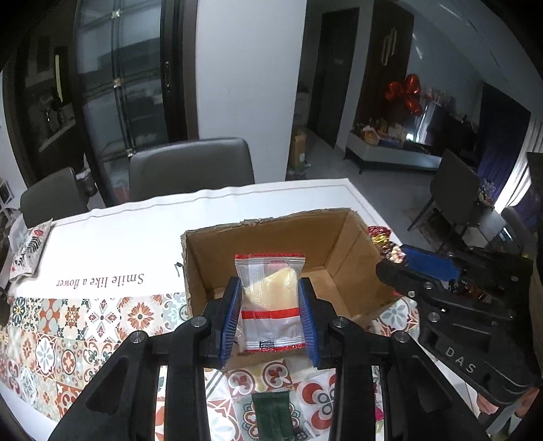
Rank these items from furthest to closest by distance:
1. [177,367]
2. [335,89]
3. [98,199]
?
[335,89] → [98,199] → [177,367]

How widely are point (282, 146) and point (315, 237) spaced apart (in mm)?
1178

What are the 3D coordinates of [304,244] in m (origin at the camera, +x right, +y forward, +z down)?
(0.054, 0.315, 0.021)

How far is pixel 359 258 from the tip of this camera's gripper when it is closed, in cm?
20.5

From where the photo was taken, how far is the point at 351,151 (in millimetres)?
2277

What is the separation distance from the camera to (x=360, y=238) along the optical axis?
0.910 feet

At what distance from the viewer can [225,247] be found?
10.45 inches

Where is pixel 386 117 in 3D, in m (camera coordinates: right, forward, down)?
(1.461, 2.029, -1.413)

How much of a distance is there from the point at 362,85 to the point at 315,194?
2.127 metres

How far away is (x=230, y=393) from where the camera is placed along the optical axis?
22.9 centimetres

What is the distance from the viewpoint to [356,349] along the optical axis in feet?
0.201

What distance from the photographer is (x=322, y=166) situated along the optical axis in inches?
87.68

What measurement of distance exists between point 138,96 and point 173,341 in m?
1.409

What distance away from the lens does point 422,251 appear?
12.7 centimetres

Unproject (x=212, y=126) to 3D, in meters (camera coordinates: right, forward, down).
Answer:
(-0.338, 1.107, -0.626)

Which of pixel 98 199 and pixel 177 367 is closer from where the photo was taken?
pixel 177 367

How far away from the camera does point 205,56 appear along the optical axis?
2.555 ft

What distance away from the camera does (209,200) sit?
20.41 inches

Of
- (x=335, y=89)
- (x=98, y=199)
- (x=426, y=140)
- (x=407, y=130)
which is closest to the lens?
(x=98, y=199)

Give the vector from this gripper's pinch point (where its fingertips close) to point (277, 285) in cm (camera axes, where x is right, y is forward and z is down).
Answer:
(0.5, -1.5, -0.4)

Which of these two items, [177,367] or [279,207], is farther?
[279,207]

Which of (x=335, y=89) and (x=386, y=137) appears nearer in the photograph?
(x=386, y=137)

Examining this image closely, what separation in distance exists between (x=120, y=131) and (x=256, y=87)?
36.20 inches

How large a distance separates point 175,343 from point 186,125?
127.6 cm

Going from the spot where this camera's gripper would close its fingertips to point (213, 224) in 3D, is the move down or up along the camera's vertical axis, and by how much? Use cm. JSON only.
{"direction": "up", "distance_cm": 5.0}

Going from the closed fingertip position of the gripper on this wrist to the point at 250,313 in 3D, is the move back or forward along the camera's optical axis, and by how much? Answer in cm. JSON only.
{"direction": "back", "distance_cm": 2.1}

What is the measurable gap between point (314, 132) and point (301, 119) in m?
0.355
